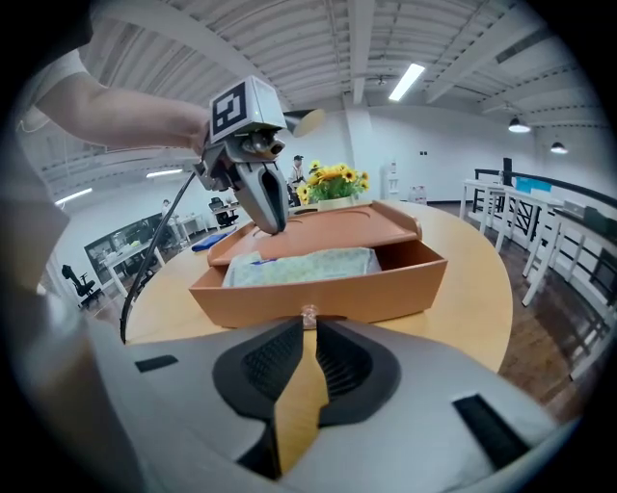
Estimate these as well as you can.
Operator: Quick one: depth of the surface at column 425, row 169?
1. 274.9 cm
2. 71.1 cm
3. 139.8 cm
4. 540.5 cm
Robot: 1
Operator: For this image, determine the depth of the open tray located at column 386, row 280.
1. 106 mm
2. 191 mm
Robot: 1
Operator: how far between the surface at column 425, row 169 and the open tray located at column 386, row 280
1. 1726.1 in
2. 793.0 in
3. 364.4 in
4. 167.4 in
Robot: 4
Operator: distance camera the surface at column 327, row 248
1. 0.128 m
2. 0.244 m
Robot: 1
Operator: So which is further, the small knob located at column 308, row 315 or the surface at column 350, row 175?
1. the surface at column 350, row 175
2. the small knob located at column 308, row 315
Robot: 1
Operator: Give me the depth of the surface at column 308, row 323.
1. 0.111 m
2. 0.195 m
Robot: 1
